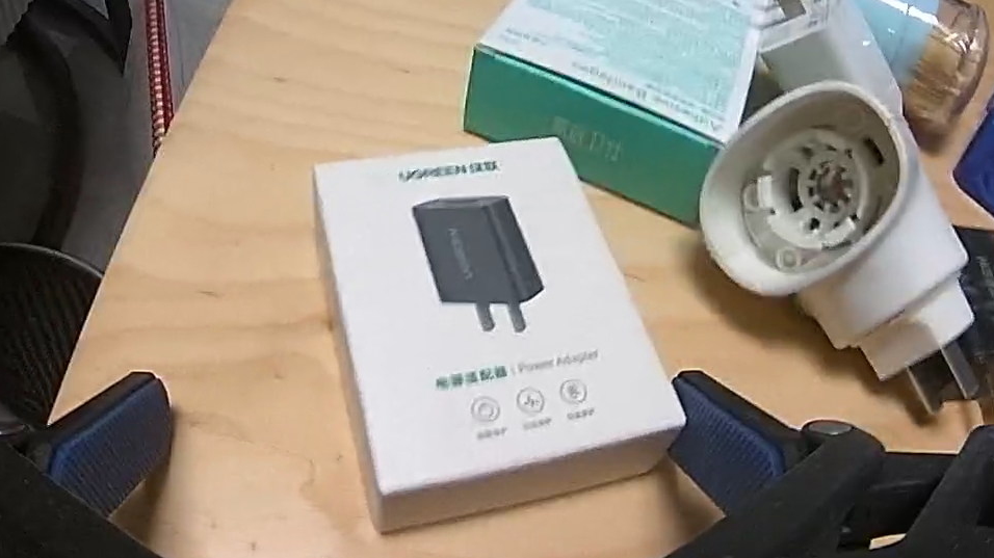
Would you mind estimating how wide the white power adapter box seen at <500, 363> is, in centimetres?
approximately 5.8 cm
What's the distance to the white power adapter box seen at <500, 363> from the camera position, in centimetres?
approximately 14.1 cm
